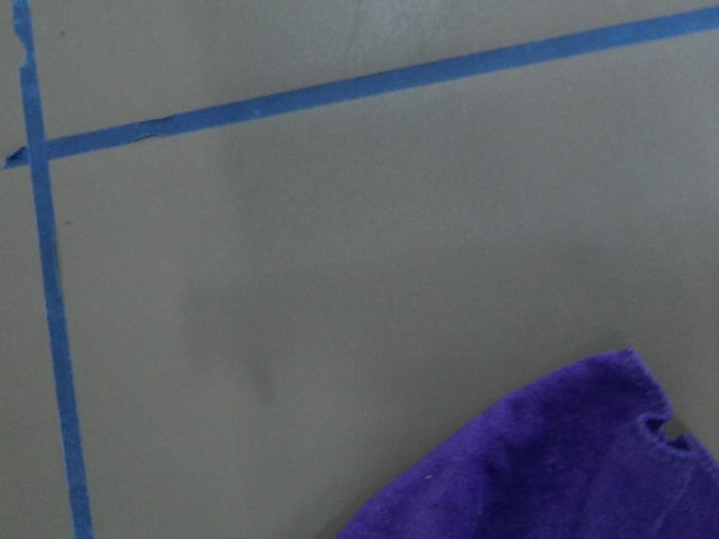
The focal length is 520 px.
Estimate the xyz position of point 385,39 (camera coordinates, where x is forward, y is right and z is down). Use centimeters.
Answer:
(24.0, 1.2, -10.5)

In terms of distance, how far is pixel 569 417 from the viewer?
0.712 ft

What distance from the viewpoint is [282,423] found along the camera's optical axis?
0.240 metres

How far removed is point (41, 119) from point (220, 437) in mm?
180

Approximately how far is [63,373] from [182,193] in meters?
0.105

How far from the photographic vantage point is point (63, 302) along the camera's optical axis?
0.831 feet

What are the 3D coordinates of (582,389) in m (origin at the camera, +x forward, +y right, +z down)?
(0.216, 0.092, 0.051)

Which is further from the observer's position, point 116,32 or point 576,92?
point 116,32

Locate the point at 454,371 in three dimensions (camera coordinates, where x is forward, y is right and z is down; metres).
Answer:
(0.232, 0.042, 0.046)

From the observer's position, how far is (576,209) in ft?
0.748

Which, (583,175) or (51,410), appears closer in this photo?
(583,175)

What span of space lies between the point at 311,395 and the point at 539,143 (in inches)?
6.04

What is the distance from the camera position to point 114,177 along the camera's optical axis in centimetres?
25.2

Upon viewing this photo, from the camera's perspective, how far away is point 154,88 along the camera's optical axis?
252 millimetres

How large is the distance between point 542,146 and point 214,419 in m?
0.195

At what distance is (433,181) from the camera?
23.5 cm

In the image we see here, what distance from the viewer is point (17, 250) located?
0.256 metres

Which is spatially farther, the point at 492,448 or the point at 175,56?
the point at 175,56

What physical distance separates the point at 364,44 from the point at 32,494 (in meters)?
0.269

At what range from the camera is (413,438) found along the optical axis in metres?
0.233

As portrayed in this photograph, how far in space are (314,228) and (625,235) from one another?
0.137 metres
